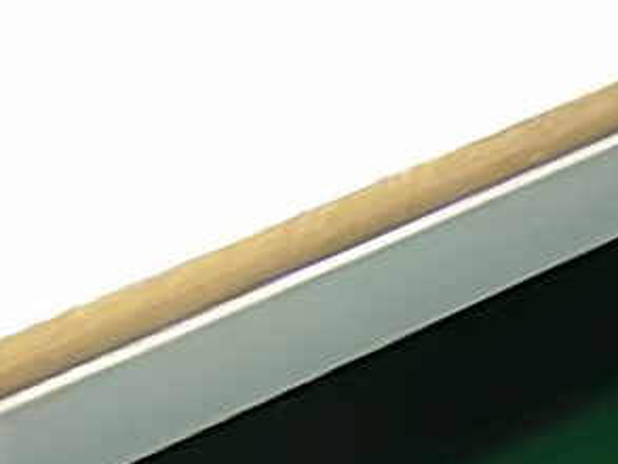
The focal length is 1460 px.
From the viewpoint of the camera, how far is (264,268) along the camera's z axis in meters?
0.294

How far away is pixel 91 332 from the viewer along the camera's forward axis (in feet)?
0.930

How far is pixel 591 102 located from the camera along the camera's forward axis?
31.6 centimetres

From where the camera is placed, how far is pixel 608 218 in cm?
38.4

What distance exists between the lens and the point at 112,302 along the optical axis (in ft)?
0.931

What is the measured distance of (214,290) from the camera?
29.2 cm
